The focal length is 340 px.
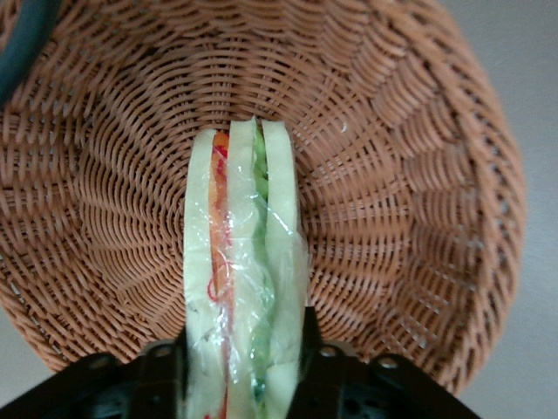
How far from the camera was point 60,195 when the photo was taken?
222mm

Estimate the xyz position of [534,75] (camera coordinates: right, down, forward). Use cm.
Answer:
(12.8, -7.0, 17.0)

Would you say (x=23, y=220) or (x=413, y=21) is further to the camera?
(x=23, y=220)

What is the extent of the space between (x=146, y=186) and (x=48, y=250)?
8.4 cm

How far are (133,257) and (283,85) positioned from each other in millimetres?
152

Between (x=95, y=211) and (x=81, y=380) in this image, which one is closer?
(x=81, y=380)

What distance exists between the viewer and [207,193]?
15.1cm

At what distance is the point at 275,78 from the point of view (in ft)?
0.588

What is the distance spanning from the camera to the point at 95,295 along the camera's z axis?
0.243m

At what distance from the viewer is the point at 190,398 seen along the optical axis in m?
0.124

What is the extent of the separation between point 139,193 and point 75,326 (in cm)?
10.5

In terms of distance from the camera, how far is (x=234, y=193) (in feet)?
0.488

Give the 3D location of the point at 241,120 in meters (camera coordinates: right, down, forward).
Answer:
(-0.022, -0.052, 0.190)

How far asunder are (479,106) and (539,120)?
7.5cm

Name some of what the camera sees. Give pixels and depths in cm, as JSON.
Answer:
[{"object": "plastic-wrapped triangular white-bread sandwich", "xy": [245, 287], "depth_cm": 13.4}]

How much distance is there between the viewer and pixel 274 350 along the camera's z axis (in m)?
0.129

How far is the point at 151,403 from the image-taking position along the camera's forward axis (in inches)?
3.32

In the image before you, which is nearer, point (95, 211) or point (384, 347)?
point (384, 347)
